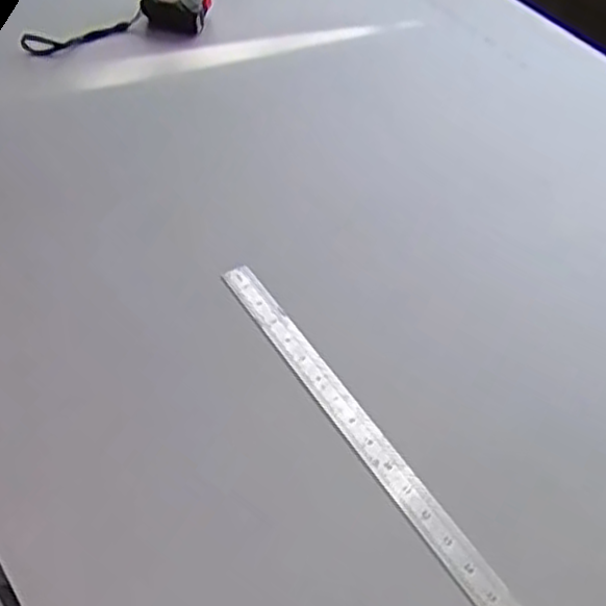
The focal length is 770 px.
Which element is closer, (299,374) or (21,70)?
(299,374)

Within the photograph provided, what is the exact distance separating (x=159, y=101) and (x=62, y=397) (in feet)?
1.570

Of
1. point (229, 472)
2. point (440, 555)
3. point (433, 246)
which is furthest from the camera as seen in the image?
point (433, 246)

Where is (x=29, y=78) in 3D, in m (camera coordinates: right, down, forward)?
(-0.356, -0.293, 1.021)

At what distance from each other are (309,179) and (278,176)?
0.041 m

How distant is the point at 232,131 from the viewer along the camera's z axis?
1.009 meters

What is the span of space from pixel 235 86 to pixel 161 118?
0.352 feet

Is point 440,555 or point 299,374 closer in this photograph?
point 440,555

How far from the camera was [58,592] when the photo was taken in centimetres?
55.7

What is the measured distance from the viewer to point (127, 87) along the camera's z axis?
3.380 ft

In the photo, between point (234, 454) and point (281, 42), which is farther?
point (281, 42)

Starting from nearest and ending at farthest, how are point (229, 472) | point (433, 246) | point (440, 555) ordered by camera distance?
point (440, 555)
point (229, 472)
point (433, 246)

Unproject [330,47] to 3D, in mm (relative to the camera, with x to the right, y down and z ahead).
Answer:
(38, -353, 1067)

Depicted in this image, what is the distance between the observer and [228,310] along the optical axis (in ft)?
2.444

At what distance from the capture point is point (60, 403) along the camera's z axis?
0.689 meters

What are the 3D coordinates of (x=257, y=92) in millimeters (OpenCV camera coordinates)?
(-60, -279, 1026)

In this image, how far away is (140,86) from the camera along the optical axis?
1030 millimetres

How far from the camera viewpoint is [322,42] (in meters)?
1.056

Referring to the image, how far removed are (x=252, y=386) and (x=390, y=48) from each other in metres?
0.602

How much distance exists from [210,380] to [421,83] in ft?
1.871

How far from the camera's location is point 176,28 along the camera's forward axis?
1.071 metres

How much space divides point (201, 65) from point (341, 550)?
0.702 metres

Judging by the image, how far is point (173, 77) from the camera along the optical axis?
104.4 cm
